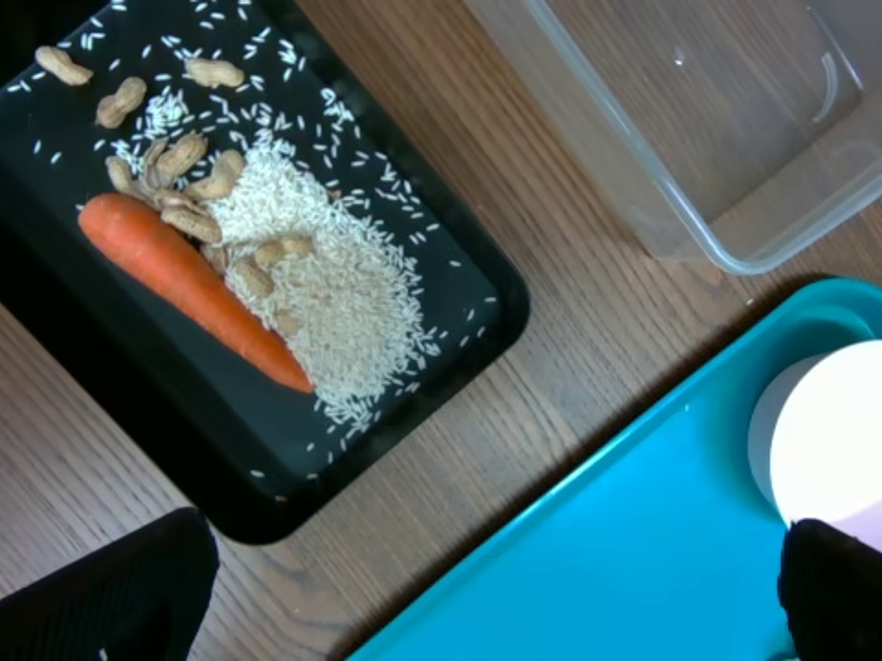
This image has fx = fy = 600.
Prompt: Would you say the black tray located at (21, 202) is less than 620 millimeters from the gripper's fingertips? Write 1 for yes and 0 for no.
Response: 1

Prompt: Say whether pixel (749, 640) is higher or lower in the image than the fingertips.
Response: Lower.

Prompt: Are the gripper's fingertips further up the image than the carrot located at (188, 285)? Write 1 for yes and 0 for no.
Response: 0.

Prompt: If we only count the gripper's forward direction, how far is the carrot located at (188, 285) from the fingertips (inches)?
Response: About 7.7 inches.

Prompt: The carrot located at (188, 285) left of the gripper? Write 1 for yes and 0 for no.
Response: 1

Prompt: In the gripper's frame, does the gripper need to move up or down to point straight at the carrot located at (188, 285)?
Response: Down.

